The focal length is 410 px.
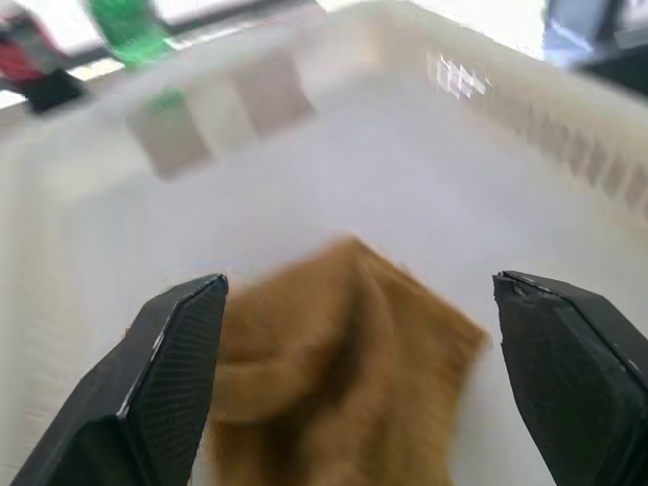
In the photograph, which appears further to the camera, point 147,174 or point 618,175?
point 147,174

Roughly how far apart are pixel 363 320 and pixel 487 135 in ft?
0.507

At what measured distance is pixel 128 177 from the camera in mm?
253

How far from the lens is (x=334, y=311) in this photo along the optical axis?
0.138 meters

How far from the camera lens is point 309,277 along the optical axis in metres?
0.149

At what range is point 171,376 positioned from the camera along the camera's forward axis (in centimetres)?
6.7

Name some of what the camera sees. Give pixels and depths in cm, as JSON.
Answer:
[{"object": "sock", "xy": [336, 348], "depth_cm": 13.3}]

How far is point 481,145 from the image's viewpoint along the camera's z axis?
22.6cm

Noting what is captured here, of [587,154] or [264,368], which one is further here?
[587,154]

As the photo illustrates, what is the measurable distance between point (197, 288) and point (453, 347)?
0.316 ft

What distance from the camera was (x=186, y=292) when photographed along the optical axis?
0.083 meters

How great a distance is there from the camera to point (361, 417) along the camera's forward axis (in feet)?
0.390

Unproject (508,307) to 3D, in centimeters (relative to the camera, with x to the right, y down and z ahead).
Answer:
(4.1, 1.4, 9.1)

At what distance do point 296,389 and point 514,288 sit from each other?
2.81 inches

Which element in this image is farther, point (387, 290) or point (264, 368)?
point (387, 290)

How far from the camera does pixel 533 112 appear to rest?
0.687ft

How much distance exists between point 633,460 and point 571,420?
0.035ft

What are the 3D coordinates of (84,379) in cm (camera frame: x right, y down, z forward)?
(-3.7, 2.1, 6.3)
